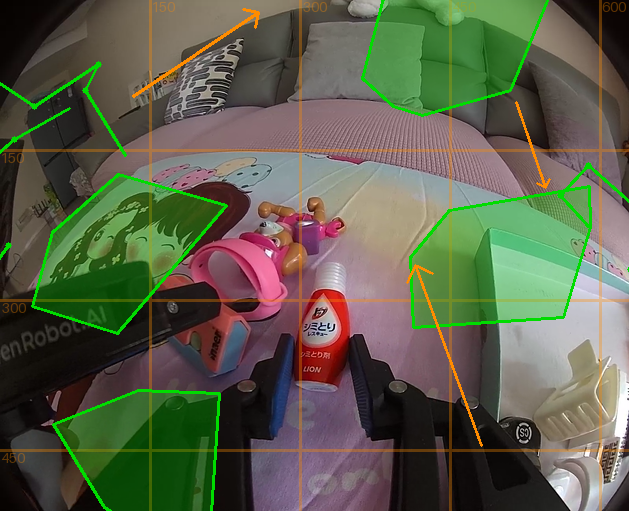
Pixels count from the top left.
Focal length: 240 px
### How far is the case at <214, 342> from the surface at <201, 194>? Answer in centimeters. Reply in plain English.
I get 20 cm.

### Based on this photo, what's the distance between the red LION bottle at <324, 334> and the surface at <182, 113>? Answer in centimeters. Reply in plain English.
About 112 cm.

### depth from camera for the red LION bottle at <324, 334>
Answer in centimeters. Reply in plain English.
It's 11 cm away.

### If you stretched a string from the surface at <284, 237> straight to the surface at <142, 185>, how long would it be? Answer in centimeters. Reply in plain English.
They're about 32 cm apart.

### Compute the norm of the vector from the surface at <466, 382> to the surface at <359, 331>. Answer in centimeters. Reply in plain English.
About 7 cm.

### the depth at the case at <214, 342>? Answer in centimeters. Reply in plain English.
Close to 11 cm.

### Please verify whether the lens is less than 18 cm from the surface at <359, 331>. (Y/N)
Y.

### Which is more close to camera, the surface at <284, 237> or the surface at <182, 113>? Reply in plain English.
Closer: the surface at <284, 237>

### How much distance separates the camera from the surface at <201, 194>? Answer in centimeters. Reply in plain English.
About 24 cm from the camera.

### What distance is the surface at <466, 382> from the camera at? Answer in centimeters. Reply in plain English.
It's about 11 cm away.

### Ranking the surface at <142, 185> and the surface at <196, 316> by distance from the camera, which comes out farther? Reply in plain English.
the surface at <142, 185>

